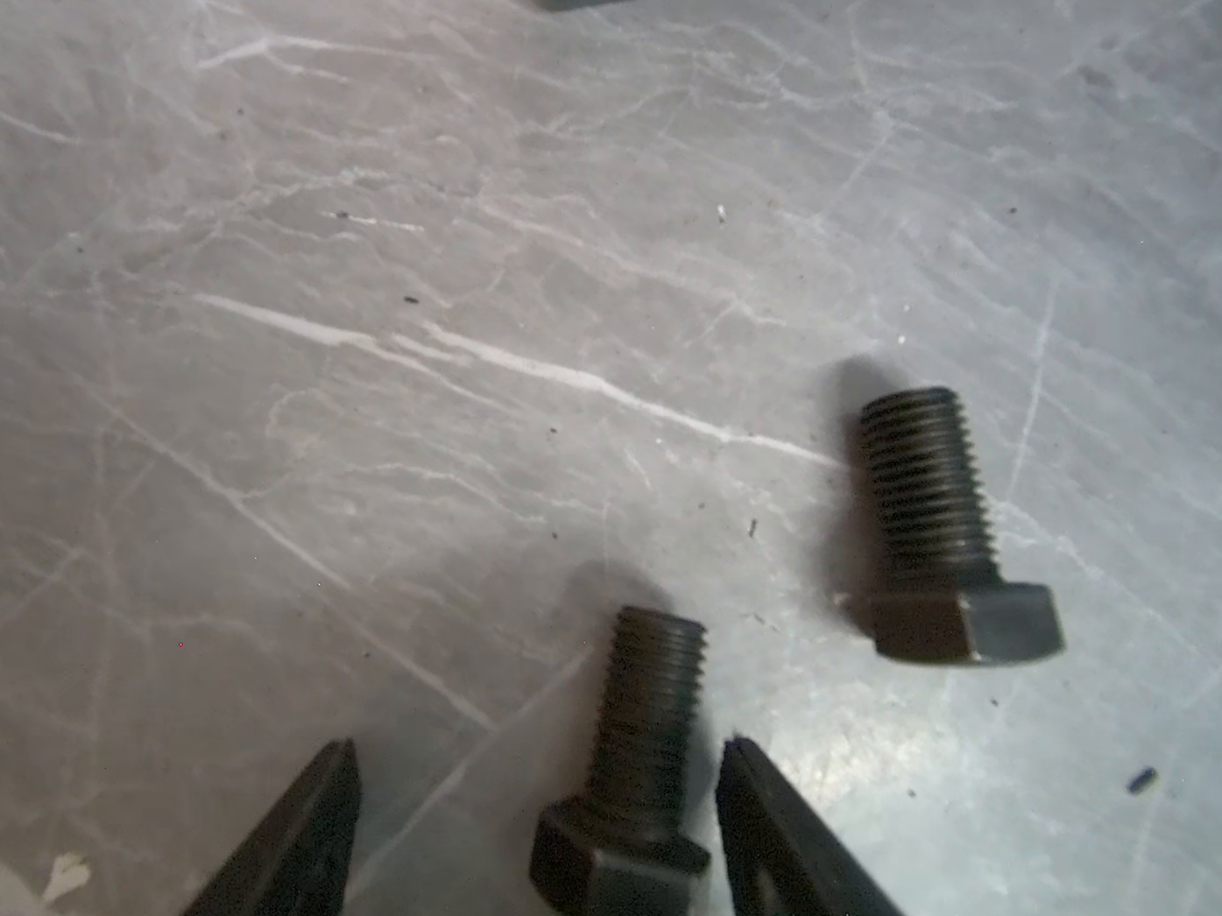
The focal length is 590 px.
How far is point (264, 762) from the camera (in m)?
0.098
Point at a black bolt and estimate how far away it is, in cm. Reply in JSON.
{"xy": [945, 608], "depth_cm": 8.5}
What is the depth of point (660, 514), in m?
0.106
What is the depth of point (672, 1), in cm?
11.5
